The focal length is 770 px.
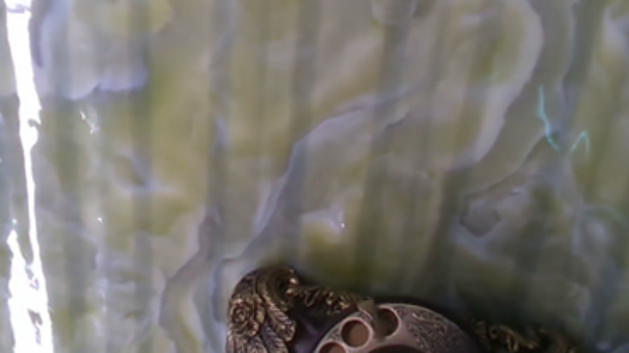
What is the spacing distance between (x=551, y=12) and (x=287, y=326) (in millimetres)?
187

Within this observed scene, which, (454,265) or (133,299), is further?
(133,299)

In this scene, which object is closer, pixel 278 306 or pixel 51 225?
pixel 278 306

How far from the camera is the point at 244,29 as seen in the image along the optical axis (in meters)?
0.356

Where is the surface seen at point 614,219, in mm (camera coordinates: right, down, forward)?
(142, 20, 360)

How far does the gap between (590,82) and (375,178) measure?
0.108 meters

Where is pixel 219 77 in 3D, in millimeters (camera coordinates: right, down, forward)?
(-45, -47, 369)

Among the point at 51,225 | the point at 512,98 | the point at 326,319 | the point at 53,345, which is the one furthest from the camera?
the point at 53,345

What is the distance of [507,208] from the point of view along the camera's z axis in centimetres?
36.9

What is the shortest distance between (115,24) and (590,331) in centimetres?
28.0

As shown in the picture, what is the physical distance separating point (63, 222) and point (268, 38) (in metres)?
0.162

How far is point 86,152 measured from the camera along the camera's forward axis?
403 mm

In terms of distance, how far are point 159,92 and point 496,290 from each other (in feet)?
0.643

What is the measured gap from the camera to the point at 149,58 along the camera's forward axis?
372 mm

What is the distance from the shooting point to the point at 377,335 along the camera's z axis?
0.331 meters

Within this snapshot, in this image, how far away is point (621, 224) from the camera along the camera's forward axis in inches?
14.19

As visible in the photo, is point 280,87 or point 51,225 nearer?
point 280,87

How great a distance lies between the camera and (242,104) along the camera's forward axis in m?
0.373

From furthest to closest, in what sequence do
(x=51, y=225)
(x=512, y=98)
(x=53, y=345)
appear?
(x=53, y=345) > (x=51, y=225) > (x=512, y=98)

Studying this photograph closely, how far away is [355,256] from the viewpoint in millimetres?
398

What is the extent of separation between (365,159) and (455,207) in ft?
0.165

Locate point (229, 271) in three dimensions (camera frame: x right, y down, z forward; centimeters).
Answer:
(-4.6, 5.2, 41.8)

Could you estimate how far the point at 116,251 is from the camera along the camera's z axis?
1.402 feet
